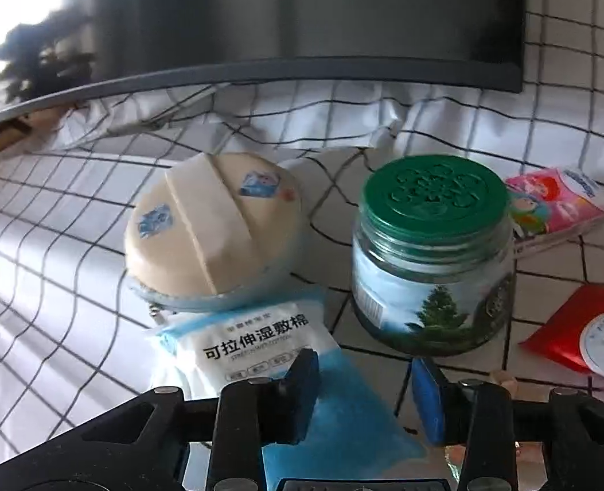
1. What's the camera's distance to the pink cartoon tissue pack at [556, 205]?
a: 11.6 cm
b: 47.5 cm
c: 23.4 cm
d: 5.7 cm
c: 23.4 cm
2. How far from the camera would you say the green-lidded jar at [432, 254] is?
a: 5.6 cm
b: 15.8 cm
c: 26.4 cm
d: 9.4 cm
b: 15.8 cm
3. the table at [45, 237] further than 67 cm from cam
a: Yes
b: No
b: No
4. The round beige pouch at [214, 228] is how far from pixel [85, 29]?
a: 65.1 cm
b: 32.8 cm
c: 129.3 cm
b: 32.8 cm
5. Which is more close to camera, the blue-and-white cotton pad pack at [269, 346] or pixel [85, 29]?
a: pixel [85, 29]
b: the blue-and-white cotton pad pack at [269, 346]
b: the blue-and-white cotton pad pack at [269, 346]
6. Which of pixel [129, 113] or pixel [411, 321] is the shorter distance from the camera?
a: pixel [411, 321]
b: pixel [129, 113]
a: pixel [411, 321]
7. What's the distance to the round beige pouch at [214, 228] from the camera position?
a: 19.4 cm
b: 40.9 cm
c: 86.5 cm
a: 19.4 cm
